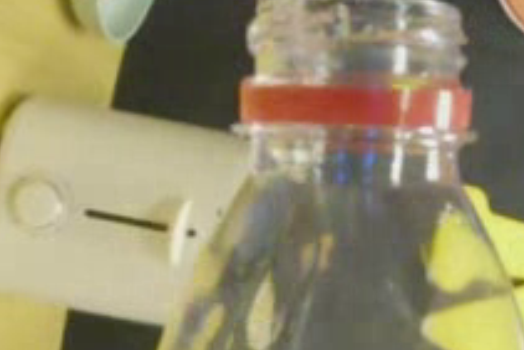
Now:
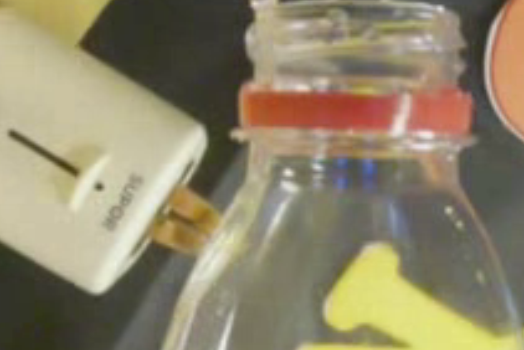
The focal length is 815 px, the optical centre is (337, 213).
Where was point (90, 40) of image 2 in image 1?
[121, 100]
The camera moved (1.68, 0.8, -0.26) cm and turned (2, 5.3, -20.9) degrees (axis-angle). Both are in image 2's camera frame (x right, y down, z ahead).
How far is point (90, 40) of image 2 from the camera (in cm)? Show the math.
Same point in image 1: (121, 100)
Lens distortion: too large to triangulate
Depth by eye ≈ 77.3 cm
